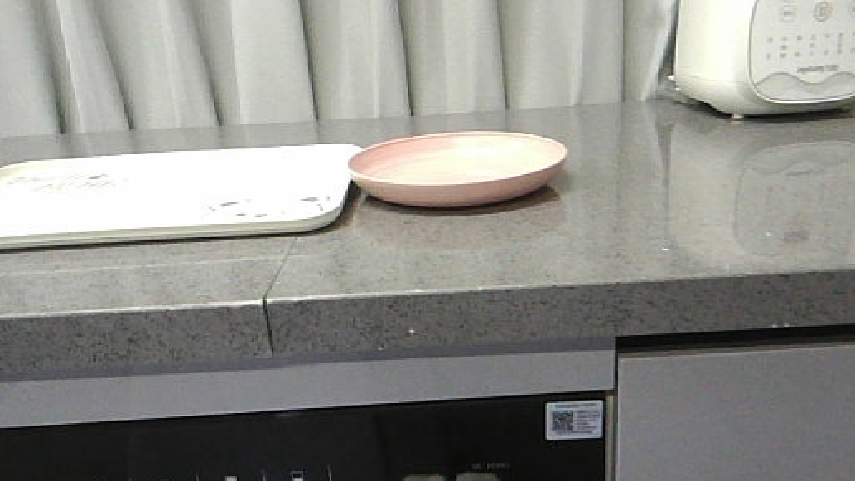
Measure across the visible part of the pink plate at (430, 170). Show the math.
Physical size ≈ 19.0 cm
Edge pixels: (352, 174), (560, 165)
Size in pixels = √((560 - 352)² + (174 - 165)²) = 208 px
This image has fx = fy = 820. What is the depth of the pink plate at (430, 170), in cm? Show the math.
Distance from the camera = focal length × physical size / size in pixels = 820 × 19.0 / 208 = 74.9 cm
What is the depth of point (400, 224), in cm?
64.5
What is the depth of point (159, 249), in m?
0.627
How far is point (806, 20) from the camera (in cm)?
85.0
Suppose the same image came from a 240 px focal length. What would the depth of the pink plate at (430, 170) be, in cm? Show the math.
Distance from the camera = focal length × physical size / size in pixels = 240 × 19.0 / 208 = 21.9 cm
